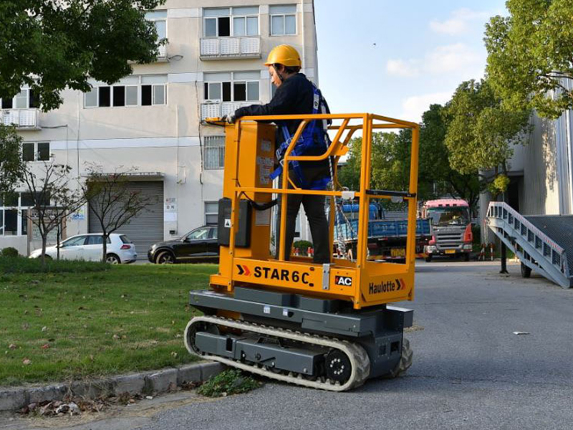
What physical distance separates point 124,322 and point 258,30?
29.0 meters

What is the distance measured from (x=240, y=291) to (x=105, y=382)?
4.70ft

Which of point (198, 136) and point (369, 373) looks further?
point (198, 136)

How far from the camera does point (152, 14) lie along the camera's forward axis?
1390 inches

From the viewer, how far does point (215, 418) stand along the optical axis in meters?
4.98

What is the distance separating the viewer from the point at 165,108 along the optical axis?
115 ft

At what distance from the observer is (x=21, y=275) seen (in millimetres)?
14906

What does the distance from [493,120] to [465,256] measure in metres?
7.88

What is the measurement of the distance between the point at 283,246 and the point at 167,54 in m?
30.7

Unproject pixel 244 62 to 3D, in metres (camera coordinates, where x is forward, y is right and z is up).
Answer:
(34.94, -2.20, 8.00)

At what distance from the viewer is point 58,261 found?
58.2 feet

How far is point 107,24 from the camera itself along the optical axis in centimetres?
1611

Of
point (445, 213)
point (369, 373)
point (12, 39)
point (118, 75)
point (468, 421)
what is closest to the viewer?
point (468, 421)

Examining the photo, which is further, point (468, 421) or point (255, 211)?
point (255, 211)

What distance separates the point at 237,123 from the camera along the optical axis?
6.21 metres

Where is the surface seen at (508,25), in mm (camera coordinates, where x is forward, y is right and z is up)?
(21141, 7051, 6025)

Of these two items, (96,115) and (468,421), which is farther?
(96,115)

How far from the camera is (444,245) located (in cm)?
2972

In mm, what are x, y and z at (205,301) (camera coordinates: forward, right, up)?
(6434, -787, -835)

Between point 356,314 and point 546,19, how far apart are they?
15.1 m

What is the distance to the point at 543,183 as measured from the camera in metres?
34.3

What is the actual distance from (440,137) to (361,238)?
38396 millimetres

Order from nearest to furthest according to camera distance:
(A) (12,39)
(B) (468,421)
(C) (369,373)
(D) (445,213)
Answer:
1. (B) (468,421)
2. (C) (369,373)
3. (A) (12,39)
4. (D) (445,213)
